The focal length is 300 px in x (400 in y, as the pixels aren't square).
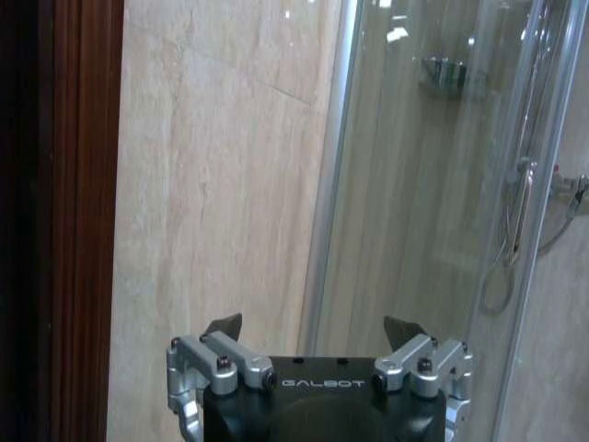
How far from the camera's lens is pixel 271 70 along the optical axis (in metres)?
0.564

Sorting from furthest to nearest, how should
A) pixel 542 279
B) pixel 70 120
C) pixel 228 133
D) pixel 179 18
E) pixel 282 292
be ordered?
1. pixel 542 279
2. pixel 282 292
3. pixel 228 133
4. pixel 179 18
5. pixel 70 120

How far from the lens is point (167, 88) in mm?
422

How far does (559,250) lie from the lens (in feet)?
3.422

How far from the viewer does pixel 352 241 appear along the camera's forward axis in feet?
2.412

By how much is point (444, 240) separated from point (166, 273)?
20.92 inches

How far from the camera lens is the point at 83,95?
0.335m

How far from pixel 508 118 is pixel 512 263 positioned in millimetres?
200

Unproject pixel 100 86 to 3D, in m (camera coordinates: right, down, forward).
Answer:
(-0.231, -0.120, 0.346)

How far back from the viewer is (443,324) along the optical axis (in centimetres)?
61.9

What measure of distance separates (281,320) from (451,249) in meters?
0.390

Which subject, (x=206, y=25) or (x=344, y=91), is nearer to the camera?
(x=206, y=25)

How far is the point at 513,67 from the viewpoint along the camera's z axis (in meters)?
0.537

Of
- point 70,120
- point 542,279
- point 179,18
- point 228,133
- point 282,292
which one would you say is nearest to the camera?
point 70,120

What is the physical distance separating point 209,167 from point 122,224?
14.6 cm

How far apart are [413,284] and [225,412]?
2.013 ft

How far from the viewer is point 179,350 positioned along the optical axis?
149 mm

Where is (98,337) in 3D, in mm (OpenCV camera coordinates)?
(-260, 110, 384)

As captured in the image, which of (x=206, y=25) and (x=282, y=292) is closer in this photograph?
(x=206, y=25)

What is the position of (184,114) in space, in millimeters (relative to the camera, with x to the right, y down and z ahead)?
(-172, -123, 448)

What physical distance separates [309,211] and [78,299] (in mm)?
474

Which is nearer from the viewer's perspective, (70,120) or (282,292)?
(70,120)

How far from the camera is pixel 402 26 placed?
67.8 centimetres
